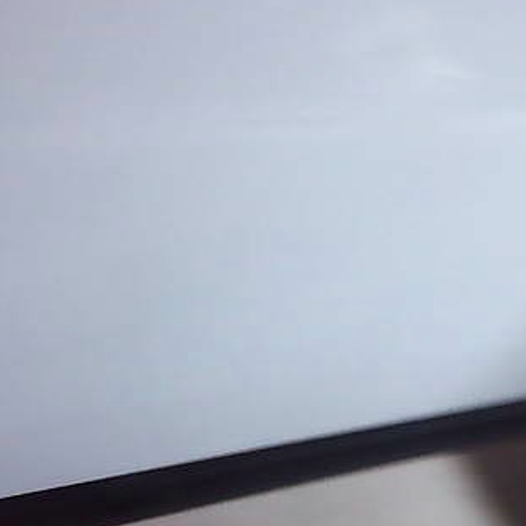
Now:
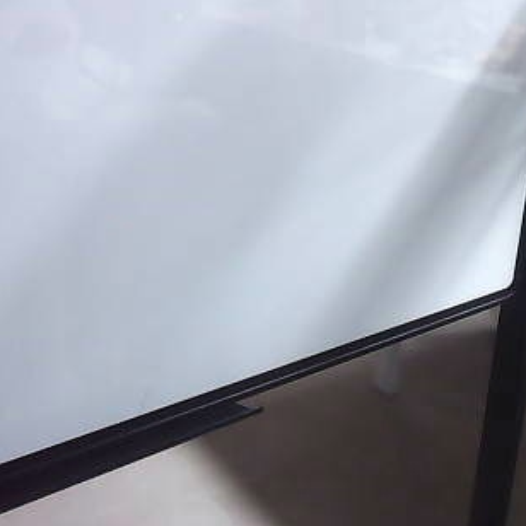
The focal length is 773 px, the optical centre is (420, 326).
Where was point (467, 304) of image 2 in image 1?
out of view
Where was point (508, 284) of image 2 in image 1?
out of view
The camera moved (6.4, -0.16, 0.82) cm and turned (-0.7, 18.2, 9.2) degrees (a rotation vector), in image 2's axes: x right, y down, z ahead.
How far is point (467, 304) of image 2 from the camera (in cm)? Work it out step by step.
In image 1: out of view, so can't triangulate
Depth ≈ 72.5 cm
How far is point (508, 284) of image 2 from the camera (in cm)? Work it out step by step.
In image 1: out of view, so can't triangulate
Depth ≈ 76.0 cm
